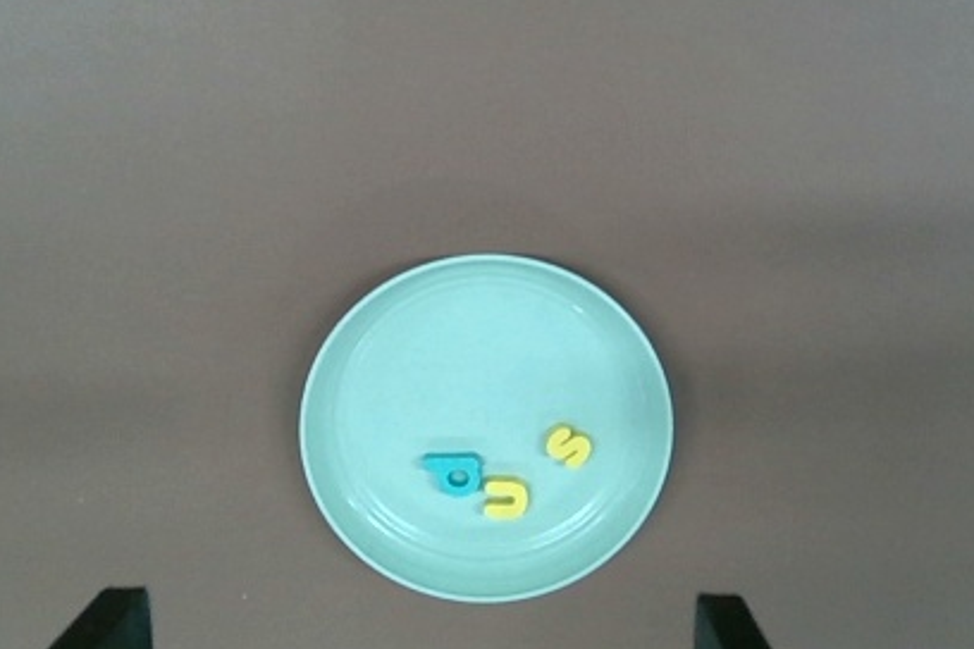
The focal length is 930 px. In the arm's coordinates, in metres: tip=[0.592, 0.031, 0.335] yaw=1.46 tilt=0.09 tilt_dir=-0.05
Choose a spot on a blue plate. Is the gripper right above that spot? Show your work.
Blue plate: at (478, 351)
Going straight down, the gripper lands at: (461, 270)
Error right in the picture: about 0.009 m
Error up in the picture: about -0.049 m
Picture right, in the arm's axes = (cos(yaw), sin(yaw)) = (cos(1.46), sin(1.46)) = (0.111, 0.994)
Picture up, in the arm's axes = (-sin(yaw), cos(yaw)) = (-0.994, 0.111)
Move = error right * picture right + error up * picture up = 0.009 * (0.111, 0.994) + (-0.049) * (-0.994, 0.111) = (0.050, 0.004) m
Goal = tip + move = (0.592, 0.031) + (0.050, 0.004) = (0.642, 0.035) m
Length of the move = sqrt(0.050^2 + 0.004^2) = 0.050 m
Lined up (within 0.02 m)? 0.050 >= 0.02, so no
